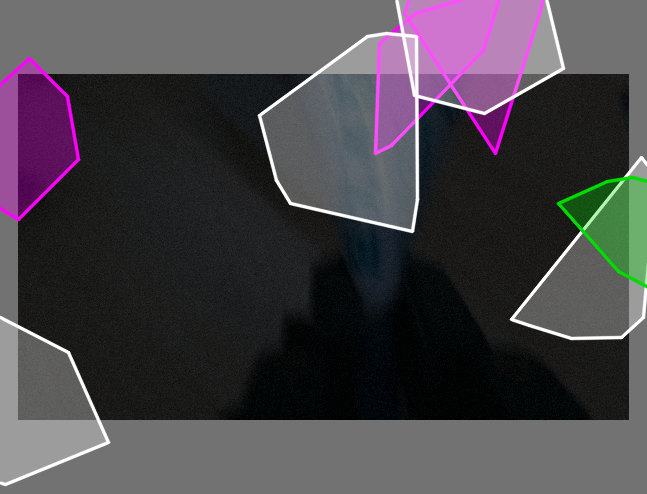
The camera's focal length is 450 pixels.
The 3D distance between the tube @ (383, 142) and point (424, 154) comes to 0.8 centimeters.
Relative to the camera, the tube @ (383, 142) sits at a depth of 8.0 centimeters.
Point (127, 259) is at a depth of 25.9 centimeters.
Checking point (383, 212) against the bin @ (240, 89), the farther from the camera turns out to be the bin @ (240, 89).
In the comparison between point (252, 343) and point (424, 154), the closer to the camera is point (424, 154).
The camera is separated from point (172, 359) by 23.7 centimeters.
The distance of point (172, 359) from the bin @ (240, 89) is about 14.7 centimeters.
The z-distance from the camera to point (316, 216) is 27.1 centimeters.
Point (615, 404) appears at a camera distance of 22.9 centimeters.
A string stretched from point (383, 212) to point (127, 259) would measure 21.5 centimeters.
